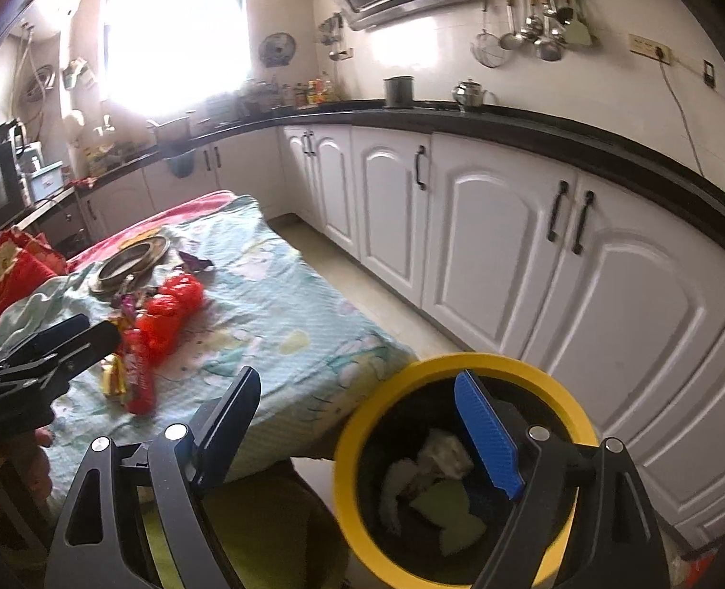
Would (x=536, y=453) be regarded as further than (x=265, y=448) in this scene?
No

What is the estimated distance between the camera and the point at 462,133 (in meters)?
0.568

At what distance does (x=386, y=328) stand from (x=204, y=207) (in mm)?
749

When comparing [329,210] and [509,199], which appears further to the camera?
[329,210]

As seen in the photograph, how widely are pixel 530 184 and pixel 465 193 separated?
0.184 metres

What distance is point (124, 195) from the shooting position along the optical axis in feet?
3.845

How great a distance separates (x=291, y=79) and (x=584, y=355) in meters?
2.401

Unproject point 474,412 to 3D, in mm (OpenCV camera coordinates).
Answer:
(39, 41, 91)

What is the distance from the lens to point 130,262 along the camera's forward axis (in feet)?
1.529

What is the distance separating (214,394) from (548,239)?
2.014 feet

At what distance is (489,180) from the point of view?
0.578 m

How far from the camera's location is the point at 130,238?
23.59 inches

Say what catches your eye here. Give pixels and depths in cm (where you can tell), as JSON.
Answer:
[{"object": "red cushion", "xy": [12, 270]}, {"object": "yellow-rimmed black bin", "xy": [460, 475], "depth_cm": 31.0}]

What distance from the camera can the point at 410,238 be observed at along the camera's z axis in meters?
0.917

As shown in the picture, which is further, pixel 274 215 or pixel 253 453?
pixel 274 215

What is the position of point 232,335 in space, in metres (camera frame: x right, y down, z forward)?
(-0.144, 0.046, 0.301)

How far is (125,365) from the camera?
222 millimetres

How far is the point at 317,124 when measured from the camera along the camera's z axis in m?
1.114
